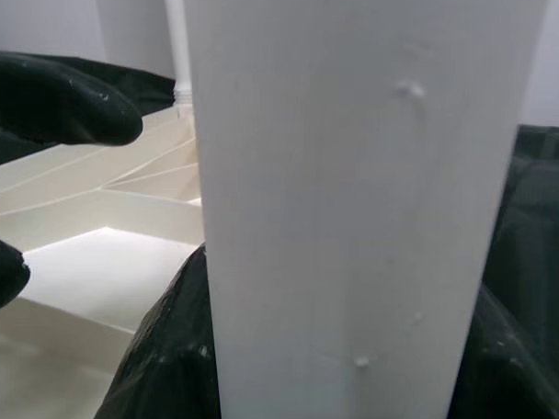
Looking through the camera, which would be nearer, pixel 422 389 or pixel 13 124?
pixel 422 389

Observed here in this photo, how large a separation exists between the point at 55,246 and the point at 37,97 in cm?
18.8

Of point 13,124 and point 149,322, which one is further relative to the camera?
point 13,124

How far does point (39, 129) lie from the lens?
11.6 cm

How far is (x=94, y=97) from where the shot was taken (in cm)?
10.7

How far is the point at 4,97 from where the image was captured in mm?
112

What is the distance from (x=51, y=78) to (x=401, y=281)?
11.1 cm

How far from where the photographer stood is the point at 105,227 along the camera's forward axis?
0.945 ft

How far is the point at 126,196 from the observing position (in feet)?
0.970

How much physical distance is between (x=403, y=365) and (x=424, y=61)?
0.043m

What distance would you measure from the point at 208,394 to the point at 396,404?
0.029 m

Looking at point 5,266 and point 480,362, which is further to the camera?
point 5,266

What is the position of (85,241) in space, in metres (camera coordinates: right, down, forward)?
(-0.143, 0.023, 0.273)

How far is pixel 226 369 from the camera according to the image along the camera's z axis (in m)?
0.060

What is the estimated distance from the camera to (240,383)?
59mm

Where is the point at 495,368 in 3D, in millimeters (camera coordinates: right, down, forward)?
(33, 24, 56)

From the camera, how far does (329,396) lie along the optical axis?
0.185 feet
